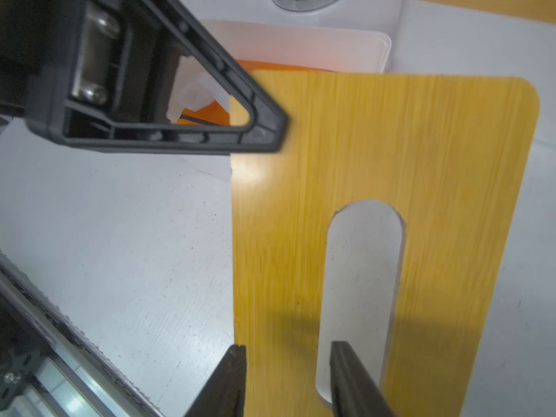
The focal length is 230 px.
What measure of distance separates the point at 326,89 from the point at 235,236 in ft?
0.231

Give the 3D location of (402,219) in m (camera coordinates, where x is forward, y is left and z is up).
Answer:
(0.104, -0.054, -0.005)

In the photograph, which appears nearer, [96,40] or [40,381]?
[96,40]

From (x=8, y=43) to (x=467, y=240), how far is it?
17.6 centimetres

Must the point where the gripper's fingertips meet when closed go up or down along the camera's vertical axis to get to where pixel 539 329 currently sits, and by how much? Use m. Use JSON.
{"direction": "down", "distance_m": 0.037}

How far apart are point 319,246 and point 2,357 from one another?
0.357 m

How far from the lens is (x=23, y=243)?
31.7cm

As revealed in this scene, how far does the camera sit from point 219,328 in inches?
9.20

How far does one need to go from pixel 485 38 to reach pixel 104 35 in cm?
26.2

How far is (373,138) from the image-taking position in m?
0.099

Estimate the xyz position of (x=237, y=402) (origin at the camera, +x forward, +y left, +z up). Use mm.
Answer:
(77, 14, -62)

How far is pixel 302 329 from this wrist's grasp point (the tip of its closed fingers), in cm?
1.6

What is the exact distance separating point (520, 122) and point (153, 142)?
14.1 cm

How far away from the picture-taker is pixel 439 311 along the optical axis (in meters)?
0.101

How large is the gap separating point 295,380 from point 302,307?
0.031 meters

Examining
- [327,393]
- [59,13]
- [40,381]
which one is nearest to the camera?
[59,13]

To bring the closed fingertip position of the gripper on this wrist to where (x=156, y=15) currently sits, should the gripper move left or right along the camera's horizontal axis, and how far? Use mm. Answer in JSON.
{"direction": "left", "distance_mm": 39}

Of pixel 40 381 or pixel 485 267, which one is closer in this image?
pixel 485 267

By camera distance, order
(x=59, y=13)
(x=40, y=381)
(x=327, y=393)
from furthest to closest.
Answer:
(x=40, y=381)
(x=327, y=393)
(x=59, y=13)

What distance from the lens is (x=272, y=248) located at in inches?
4.06

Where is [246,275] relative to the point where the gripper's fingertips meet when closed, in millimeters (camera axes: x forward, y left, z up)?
(10, 12, 26)

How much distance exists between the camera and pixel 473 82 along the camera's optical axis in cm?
9.5

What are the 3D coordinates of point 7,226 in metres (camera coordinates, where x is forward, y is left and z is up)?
(0.333, 0.403, -0.025)

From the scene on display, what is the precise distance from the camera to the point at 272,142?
0.322 ft

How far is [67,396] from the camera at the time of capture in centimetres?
23.2

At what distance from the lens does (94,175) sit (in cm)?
33.4

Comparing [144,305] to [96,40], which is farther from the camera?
[144,305]
